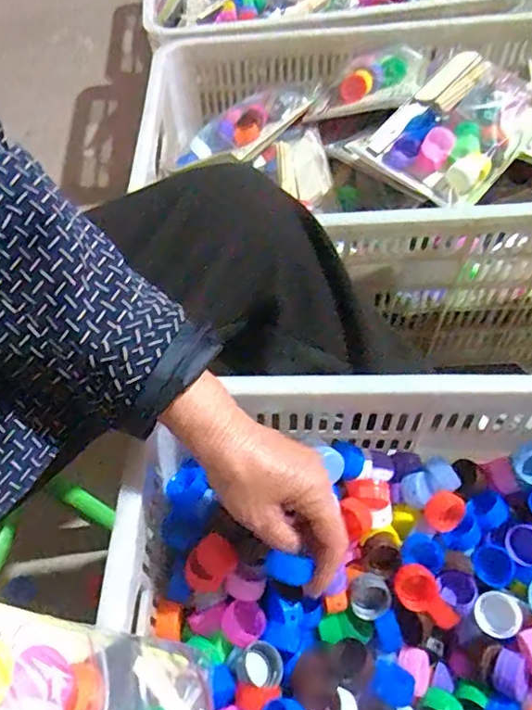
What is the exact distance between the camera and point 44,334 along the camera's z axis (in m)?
0.317

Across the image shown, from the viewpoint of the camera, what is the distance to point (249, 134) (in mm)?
677

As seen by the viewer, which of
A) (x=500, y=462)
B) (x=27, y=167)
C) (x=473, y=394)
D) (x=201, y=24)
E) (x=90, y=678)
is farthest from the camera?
(x=201, y=24)

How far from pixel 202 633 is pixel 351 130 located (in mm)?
561

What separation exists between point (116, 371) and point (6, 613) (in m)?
0.141

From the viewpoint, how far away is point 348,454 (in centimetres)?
48.3

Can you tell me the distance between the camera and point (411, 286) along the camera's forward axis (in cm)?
63.8

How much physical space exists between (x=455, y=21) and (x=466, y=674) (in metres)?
0.804

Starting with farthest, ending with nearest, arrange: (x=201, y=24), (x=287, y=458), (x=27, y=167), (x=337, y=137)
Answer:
(x=201, y=24)
(x=337, y=137)
(x=287, y=458)
(x=27, y=167)

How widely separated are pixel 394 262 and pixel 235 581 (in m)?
0.366

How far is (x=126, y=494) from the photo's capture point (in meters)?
0.391

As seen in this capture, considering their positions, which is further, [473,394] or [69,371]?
[473,394]

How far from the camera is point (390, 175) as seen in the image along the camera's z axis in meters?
0.598

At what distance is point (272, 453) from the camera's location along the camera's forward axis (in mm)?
365

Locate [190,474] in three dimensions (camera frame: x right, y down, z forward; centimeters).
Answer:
(-6.7, 10.4, 47.5)

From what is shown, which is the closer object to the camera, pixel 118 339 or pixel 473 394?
pixel 118 339

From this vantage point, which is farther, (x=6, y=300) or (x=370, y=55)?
(x=370, y=55)

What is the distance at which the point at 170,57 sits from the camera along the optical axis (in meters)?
0.767

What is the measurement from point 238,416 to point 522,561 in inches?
11.22

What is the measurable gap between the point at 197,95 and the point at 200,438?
0.644 metres

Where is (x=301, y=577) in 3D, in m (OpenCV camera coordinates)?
(0.023, 0.151, 0.377)

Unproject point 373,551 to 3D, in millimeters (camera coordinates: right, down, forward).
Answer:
(93, 169, 484)

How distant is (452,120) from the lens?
58.3 cm
